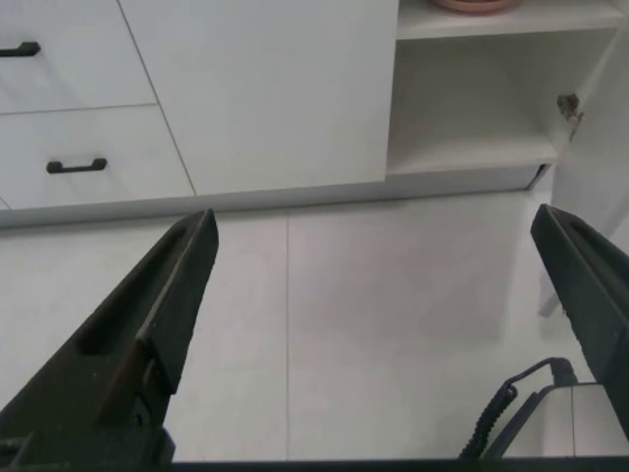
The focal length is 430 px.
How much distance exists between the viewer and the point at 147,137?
2.506 ft

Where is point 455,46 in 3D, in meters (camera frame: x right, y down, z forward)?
(0.384, -0.517, 1.143)

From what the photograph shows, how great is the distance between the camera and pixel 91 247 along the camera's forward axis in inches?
37.05

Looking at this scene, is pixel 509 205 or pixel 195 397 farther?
pixel 509 205

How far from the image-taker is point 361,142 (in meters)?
0.80

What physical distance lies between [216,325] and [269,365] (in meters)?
0.13

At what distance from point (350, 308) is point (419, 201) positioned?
329 millimetres

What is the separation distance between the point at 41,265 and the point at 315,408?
0.65 m

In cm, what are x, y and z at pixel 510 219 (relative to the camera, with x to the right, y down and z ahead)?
(44.4, -3.7, 94.1)

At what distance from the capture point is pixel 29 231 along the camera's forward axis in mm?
980

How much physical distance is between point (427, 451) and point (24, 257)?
0.88 metres

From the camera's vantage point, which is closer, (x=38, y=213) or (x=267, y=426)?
(x=267, y=426)

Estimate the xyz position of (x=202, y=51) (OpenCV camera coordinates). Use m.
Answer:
(-0.167, -0.274, 0.651)

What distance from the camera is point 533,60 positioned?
90.2 centimetres

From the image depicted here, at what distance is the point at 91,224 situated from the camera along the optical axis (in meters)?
0.98

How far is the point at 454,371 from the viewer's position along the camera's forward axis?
0.72 meters

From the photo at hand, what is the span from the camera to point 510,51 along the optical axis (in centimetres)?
99.3

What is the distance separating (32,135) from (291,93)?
0.45 metres

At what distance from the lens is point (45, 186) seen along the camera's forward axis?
2.770 feet

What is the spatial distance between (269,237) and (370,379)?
0.37m
